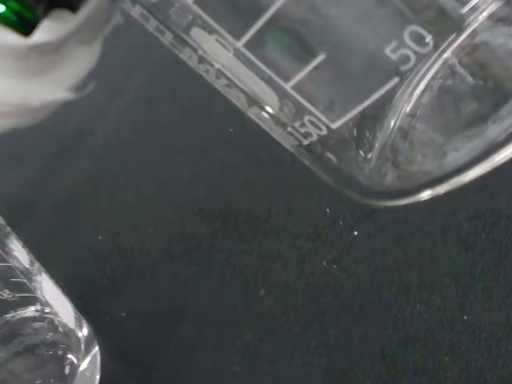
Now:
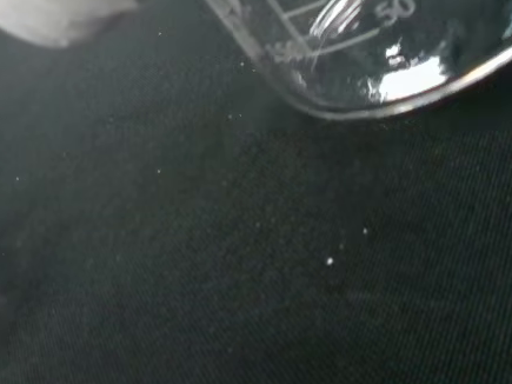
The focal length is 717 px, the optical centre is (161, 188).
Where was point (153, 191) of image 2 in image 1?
[260, 307]
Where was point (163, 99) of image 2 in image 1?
[249, 209]
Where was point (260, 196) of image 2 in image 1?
[367, 350]
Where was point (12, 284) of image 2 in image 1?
[126, 354]
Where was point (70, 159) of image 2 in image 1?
[156, 236]
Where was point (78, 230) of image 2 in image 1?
[187, 320]
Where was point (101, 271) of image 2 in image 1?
[223, 372]
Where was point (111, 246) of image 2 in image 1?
[227, 349]
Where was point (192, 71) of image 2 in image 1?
[275, 189]
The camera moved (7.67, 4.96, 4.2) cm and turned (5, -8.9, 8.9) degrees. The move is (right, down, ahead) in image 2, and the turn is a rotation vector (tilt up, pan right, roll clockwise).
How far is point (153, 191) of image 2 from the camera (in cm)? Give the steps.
In image 1: (260, 307)
Lens distortion: small
Without the rotation = (260, 307) rotated by (-5, 8.9, -8.9) degrees = (403, 351)
Parallax in x = 403 - 153 = 250 px
Pixels from centre = 403 - 161 = 242 px
Depth = (focal length · move right - pixels from centre · move ahead) / parallax = (717 · 7.67 - 242 · 4.2) / 250 = (5499.39 - 1016.4) / 250 = 4482.99 / 250 = 17.9 cm
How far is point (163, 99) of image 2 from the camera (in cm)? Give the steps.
In image 1: (249, 209)
Lens distortion: small
Without the rotation = (249, 209) rotated by (-5, 8.9, -8.9) degrees = (373, 250)
Parallax in x = 373 - 163 = 210 px
Pixels from centre = 373 - 161 = 212 px
Depth = (focal length · move right - pixels from centre · move ahead) / parallax = (717 · 7.67 - 212 · 4.2) / 210 = (5499.39 - 890.4) / 210 = 4608.99 / 210 = 21.9 cm
